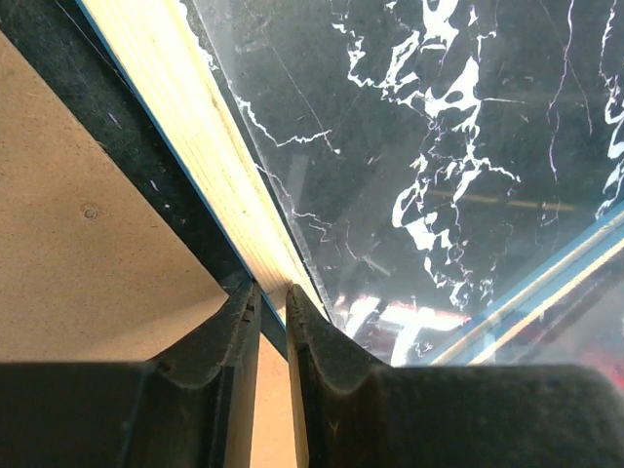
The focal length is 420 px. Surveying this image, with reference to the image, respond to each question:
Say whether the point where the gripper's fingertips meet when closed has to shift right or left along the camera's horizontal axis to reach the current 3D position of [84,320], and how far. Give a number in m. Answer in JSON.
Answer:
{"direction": "left", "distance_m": 0.057}

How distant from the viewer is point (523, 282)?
31.6 centimetres

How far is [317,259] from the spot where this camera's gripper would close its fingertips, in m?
0.035

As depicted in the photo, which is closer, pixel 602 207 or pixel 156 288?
pixel 156 288

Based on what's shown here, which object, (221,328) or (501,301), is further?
(501,301)

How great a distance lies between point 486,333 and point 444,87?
201 mm

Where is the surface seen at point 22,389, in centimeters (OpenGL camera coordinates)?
(-2.2, -1.2, -3.0)

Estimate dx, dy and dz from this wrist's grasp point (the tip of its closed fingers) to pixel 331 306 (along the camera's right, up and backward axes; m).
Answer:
(0.023, -0.015, -0.054)

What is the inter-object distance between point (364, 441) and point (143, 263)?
105 millimetres

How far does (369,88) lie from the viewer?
14.6 cm

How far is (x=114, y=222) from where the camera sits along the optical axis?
11.5 centimetres

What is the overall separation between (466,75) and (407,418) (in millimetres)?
165

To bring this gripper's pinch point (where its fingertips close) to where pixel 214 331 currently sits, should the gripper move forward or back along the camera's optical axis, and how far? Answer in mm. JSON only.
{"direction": "back", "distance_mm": 53}

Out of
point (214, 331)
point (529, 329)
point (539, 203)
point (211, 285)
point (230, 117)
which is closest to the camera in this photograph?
point (214, 331)

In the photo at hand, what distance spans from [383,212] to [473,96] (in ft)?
0.193

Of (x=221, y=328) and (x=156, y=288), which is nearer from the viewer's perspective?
(x=221, y=328)

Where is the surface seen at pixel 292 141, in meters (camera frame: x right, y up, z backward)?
(-0.007, 0.030, -0.140)

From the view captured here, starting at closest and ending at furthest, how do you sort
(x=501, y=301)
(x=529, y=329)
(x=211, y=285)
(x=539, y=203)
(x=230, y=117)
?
(x=230, y=117) < (x=211, y=285) < (x=539, y=203) < (x=501, y=301) < (x=529, y=329)

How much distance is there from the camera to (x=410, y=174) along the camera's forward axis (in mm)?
182

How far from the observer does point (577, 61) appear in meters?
0.205

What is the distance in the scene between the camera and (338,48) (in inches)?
5.15

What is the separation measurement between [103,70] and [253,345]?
0.082 m

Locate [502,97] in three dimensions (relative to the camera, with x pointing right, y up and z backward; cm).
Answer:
(8.2, 5.9, -18.8)

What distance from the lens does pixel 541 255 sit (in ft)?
1.016

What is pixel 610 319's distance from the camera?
1.710ft

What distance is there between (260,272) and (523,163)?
16.1 cm

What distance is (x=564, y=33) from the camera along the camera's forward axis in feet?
0.616
